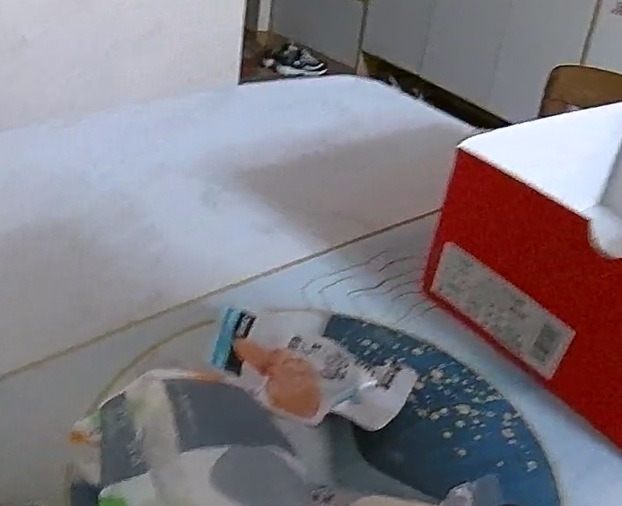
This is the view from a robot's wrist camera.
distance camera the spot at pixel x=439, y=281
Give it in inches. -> 16.7 inches.
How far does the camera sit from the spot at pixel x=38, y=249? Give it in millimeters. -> 424 millimeters.
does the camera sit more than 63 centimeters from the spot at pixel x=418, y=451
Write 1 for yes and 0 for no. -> 0
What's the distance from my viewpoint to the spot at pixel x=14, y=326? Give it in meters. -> 0.361 meters.
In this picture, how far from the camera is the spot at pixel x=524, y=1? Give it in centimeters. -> 213.7 centimeters.
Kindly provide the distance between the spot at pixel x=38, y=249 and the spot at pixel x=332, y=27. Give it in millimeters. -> 2674 millimeters.
